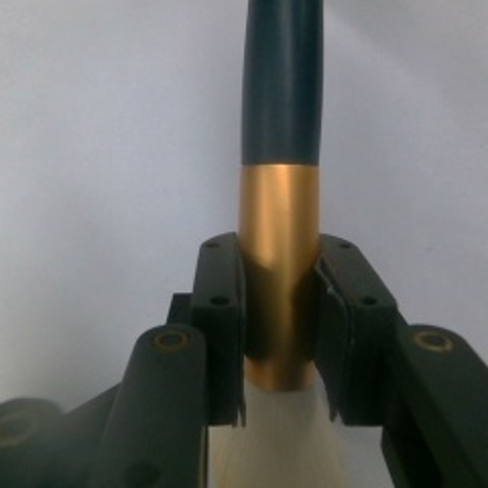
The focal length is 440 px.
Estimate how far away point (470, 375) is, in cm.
6.1
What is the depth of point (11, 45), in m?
0.17
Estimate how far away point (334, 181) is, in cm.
14.6
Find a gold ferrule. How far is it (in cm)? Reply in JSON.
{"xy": [279, 206], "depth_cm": 7.8}
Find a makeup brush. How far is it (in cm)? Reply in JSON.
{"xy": [279, 452], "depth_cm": 7.8}
